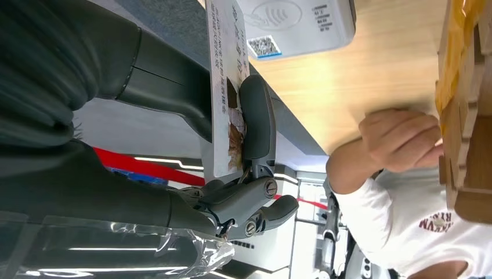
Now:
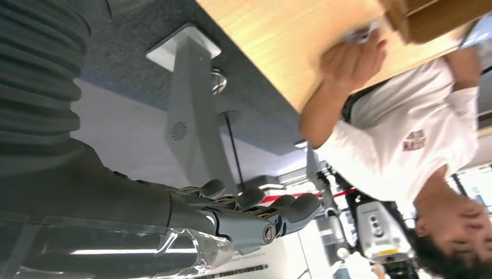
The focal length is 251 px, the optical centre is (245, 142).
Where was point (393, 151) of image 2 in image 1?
[409, 224]
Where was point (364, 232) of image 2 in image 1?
[352, 268]
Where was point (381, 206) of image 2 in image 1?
hidden
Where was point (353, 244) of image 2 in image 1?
[337, 273]
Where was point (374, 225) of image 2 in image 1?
[365, 267]
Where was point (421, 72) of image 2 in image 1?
hidden
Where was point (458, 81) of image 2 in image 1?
out of view
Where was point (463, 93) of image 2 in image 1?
out of view
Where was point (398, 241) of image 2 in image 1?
out of view
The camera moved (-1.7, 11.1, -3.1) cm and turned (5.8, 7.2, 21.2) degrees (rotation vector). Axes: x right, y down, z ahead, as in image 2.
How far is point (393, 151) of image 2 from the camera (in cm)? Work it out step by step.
Match in image 1: (409, 224)
Lens distortion: small
With the camera's turn undone = (409, 224) rotated by (-5.8, -7.2, -21.2) degrees = (393, 188)
Disparity in y = 188 - 151 = 37 px
Pixels from centre = 188 - 142 = 46 px
Depth = (focal length × move down - pixels from centre × move ahead) / disparity = (251 × 11.1 - 46 × (-3.1)) / 37 = (2786.1 - (-142.6)) / 37 = 2928.7 / 37 = 79.2 cm
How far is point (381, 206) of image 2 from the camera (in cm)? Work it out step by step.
Match in image 1: hidden, so can't triangulate
Depth ≈ 176.5 cm
